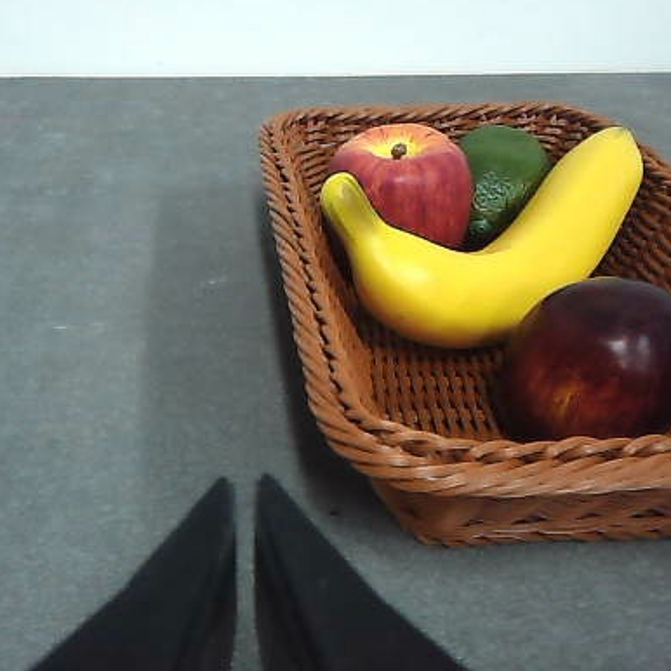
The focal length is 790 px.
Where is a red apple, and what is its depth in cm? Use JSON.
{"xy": [407, 178], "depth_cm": 34.2}
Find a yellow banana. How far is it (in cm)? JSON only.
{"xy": [484, 258], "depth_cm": 32.1}
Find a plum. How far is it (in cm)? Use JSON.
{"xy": [600, 360], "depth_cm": 25.5}
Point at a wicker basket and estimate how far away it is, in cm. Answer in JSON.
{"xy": [496, 463], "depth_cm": 21.1}
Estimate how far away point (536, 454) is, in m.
0.212
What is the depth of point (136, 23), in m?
0.666
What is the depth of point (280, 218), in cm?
33.1
